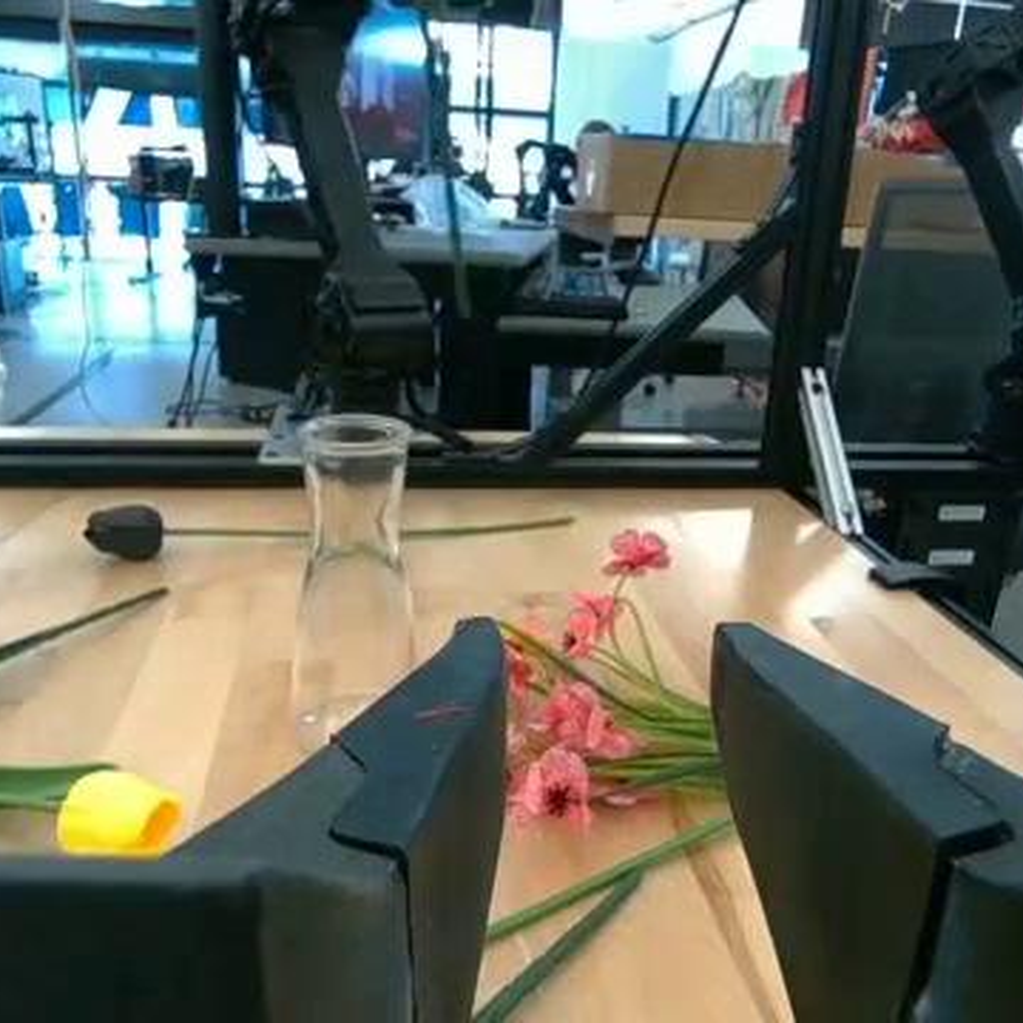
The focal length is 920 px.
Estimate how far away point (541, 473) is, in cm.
77.5
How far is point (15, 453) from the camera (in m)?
0.743
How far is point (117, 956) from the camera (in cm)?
3.5
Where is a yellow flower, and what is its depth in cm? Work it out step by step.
Location: (120, 814)
Edges: (61, 811), (177, 816)
Span in the image = √((177 - 61)² + (816 - 811)²) = 116 px
True span ≈ 4.1 cm
Distance = focal length × true span / span in the image = 920 × 4.1 / 116 = 32.5 cm
